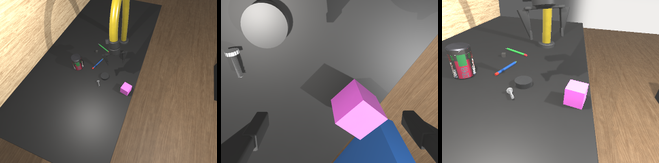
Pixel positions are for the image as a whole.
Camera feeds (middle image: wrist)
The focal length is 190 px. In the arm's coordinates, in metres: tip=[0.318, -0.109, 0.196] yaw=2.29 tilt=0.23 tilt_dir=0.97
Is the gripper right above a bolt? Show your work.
Bolt: at (234, 59)
Going straight down, the gripper lands at: (320, 36)
Error right in the picture ≈ -0.121 m
Error up in the picture ≈ -0.027 m
Picture right, in the arm's axes = (cos(yaw), sin(yaw)) = (cos(2.29), sin(2.29)) = (-0.659, 0.752)
Picture up, in the arm's axes = (-sin(yaw), cos(yaw)) = (-0.752, -0.659)
Move = error right × picture right + error up × picture up = -0.121 × (-0.659, 0.752) + (-0.027) × (-0.752, -0.659) = (0.100, -0.073) m
New position = tip + move = (0.318, -0.109) + (0.100, -0.073) = (0.418, -0.182) m
Distance to move = √(0.100² + (-0.073)²) = 0.124 m
Lined up (within 0.02 m)? 0.124 ≥ 0.02, so no
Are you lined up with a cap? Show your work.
Cap: at (265, 24)
Going straight down, the gripper lands at: (320, 36)
Error right in the picture ≈ -0.070 m
Error up in the picture ≈ 0.023 m
Picture right, in the arm's axes = (cos(yaw), sin(yaw)) = (cos(2.29), sin(2.29)) = (-0.659, 0.752)
Picture up, in the arm's axes = (-sin(yaw), cos(yaw)) = (-0.752, -0.659)
Move = error right × picture right + error up × picture up = -0.070 × (-0.659, 0.752) + 0.023 × (-0.752, -0.659) = (0.029, -0.068) m
New position = tip + move = (0.318, -0.109) + (0.029, -0.068) = (0.347, -0.177) m
Distance to move = √(0.029² + (-0.068)²) = 0.074 m
Lined up (within 0.02 m)? 0.074 ≥ 0.02, so no
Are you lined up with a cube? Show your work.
Cube: at (357, 110)
Going straight down, the gripper lands at: (320, 36)
Error right in the picture ≈ 0.050 m
Error up in the picture ≈ -0.092 m
Picture right, in the arm's axes = (cos(yaw), sin(yaw)) = (cos(2.29), sin(2.29)) = (-0.659, 0.752)
Picture up, in the arm's axes = (-sin(yaw), cos(yaw)) = (-0.752, -0.659)
Move = error right × picture right + error up × picture up = 0.050 × (-0.659, 0.752) + (-0.092) × (-0.752, -0.659) = (0.036, 0.098) m
New position = tip + move = (0.318, -0.109) + (0.036, 0.098) = (0.354, -0.011) m
Distance to move = √(0.036² + 0.098²) = 0.104 m
Lined up (within 0.02 m)? 0.104 ≥ 0.02, so no
